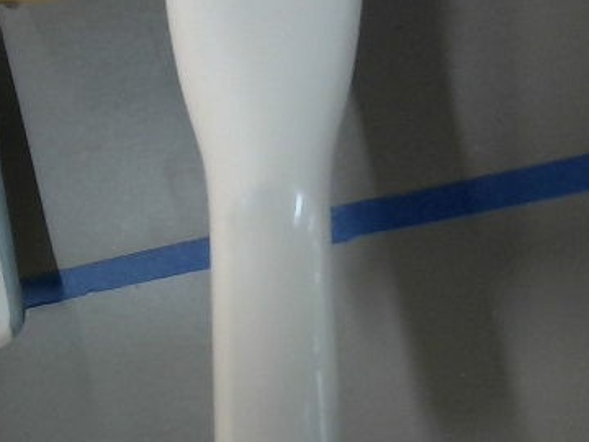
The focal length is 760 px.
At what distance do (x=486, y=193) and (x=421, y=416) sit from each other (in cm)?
6.9

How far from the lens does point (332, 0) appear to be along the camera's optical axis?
14.3 centimetres

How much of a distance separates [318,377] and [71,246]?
11.8cm

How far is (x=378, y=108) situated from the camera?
0.688 ft

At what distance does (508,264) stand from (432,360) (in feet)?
0.116

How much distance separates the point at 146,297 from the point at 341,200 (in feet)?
0.219

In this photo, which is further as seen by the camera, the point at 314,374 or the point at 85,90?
the point at 85,90

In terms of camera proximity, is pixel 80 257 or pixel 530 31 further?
pixel 80 257

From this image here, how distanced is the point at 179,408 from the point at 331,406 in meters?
0.109

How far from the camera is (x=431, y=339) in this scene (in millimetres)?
224

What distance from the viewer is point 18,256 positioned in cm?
23.2

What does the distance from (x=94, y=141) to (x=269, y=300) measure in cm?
10.6

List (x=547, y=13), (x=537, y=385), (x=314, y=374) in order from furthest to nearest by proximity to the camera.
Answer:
(x=537, y=385) > (x=547, y=13) > (x=314, y=374)

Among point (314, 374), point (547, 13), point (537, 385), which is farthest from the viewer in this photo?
point (537, 385)

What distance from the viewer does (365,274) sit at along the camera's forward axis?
0.221 metres

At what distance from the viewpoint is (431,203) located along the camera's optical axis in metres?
0.214

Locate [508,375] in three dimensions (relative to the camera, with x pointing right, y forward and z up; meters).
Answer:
(0.061, 0.223, -0.044)

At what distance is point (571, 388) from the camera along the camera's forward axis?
0.222 meters

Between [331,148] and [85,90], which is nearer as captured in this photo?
[331,148]

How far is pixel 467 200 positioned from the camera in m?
0.213

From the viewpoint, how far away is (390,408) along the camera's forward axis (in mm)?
230

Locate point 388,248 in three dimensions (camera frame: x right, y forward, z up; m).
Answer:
(0.026, 0.219, -0.008)

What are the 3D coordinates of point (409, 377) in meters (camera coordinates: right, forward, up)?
(0.034, 0.227, -0.046)
